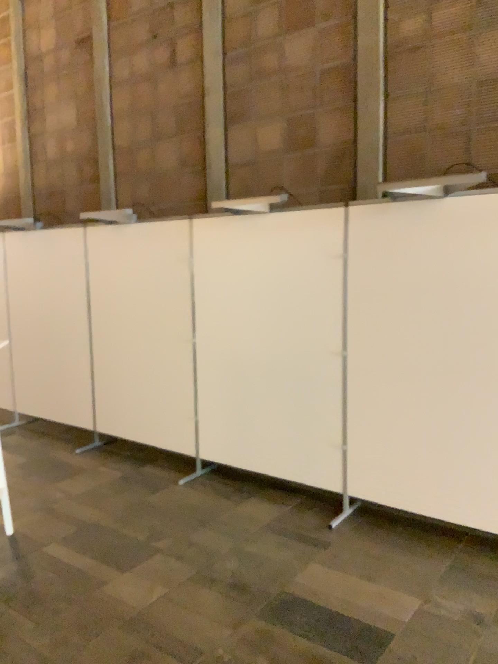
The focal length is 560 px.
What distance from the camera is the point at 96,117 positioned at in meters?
4.96

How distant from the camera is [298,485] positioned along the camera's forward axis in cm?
384

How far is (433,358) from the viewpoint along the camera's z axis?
3102mm

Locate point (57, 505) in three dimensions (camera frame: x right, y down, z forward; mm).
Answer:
(-1263, 1199, 3695)

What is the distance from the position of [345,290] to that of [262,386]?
91 centimetres

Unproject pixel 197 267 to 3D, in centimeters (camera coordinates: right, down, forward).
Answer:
(-37, -42, 406)

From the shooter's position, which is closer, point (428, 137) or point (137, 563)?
point (137, 563)

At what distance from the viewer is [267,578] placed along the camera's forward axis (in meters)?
2.84

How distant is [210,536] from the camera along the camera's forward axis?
3268mm

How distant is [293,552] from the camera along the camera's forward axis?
10.1ft

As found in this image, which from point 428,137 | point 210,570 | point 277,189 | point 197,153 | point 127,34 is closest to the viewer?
point 210,570

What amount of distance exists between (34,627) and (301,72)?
137 inches

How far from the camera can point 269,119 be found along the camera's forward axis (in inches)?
152

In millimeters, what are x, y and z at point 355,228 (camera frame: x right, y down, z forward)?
(640, -574, 3324)

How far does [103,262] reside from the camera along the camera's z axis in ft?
15.3

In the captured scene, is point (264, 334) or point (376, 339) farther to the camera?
point (264, 334)

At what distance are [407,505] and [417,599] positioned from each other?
2.26 feet

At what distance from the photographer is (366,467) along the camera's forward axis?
11.3 feet

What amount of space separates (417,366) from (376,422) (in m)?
0.45

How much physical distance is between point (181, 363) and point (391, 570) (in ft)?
6.86

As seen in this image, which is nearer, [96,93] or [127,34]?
[127,34]

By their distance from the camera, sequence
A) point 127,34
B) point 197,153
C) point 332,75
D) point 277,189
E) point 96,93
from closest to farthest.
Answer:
1. point 332,75
2. point 277,189
3. point 197,153
4. point 127,34
5. point 96,93

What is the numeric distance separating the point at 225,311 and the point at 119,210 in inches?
62.4
